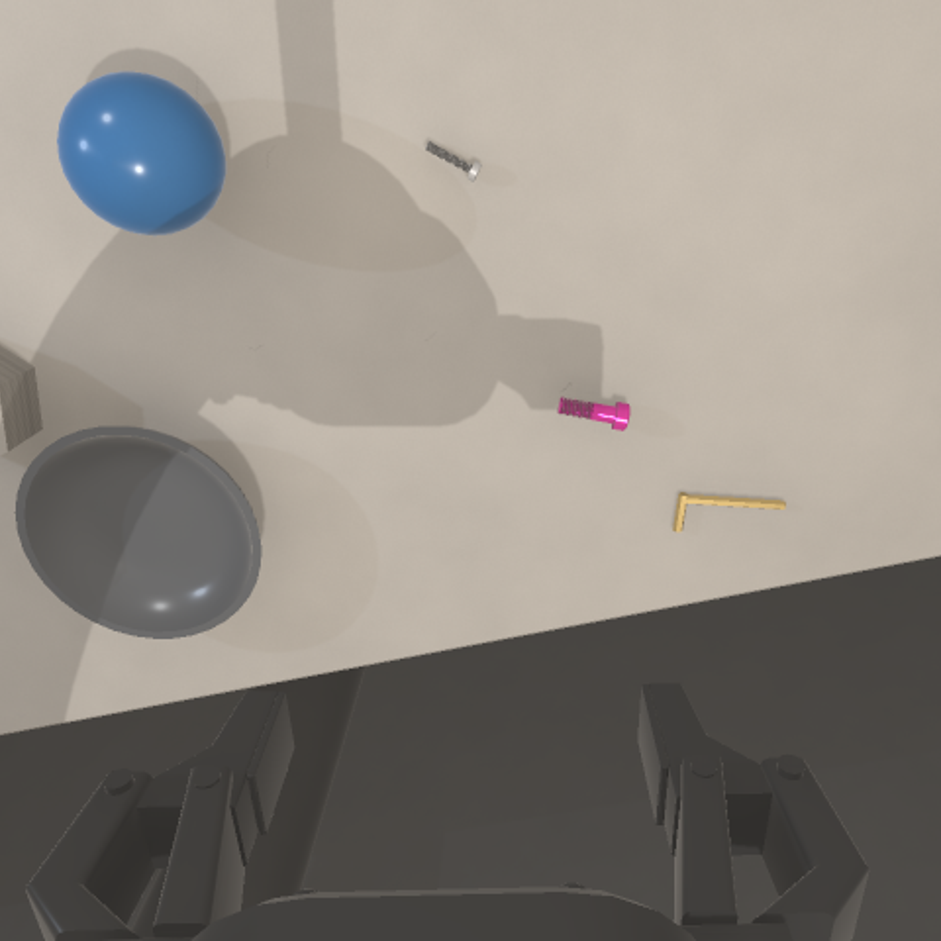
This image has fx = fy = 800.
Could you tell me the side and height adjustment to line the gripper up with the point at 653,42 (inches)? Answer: right: 2.0 inches / up: 5.1 inches
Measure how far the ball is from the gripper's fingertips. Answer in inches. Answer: ~6.2 inches
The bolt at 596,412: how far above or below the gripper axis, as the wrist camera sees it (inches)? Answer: up: 0.9 inches
